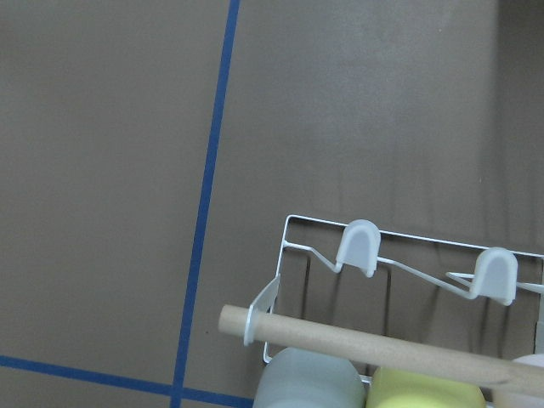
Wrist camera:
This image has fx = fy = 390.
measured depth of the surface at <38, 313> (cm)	38.2
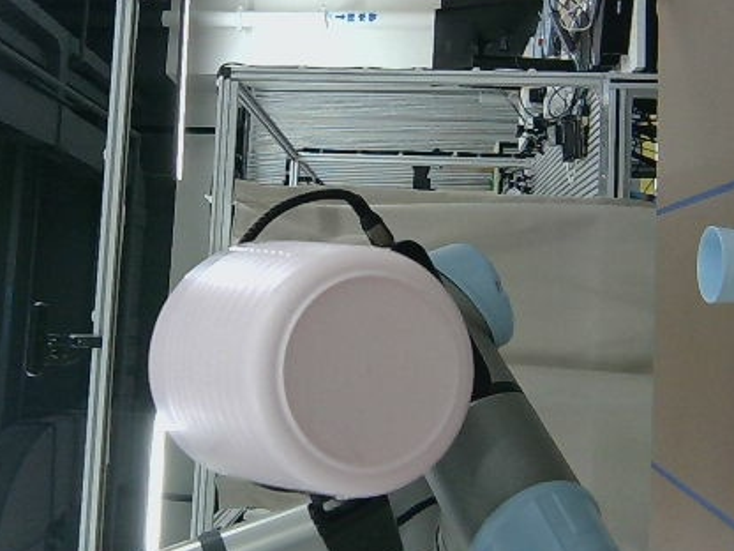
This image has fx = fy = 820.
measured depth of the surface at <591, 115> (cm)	206.6
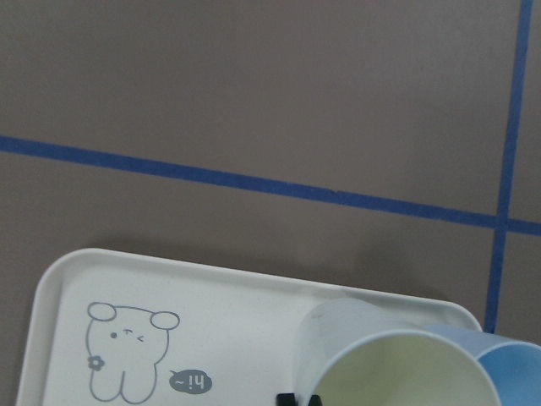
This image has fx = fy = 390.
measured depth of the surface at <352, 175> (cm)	28.6
